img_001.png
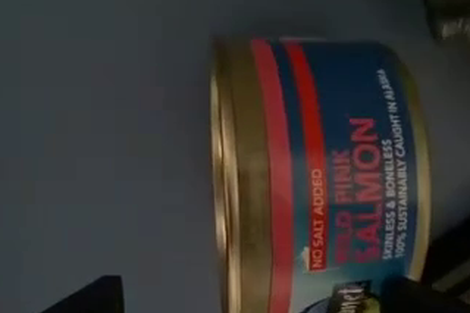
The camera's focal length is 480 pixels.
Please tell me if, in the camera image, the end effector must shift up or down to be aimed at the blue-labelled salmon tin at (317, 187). up
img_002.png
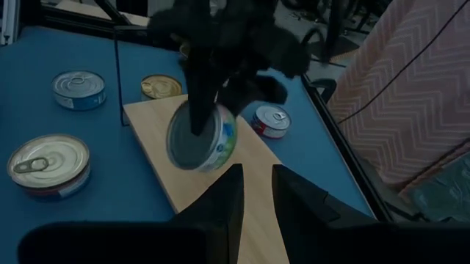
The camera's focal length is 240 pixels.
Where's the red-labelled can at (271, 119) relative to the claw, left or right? right
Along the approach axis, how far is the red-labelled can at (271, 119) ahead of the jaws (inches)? 15.6 inches
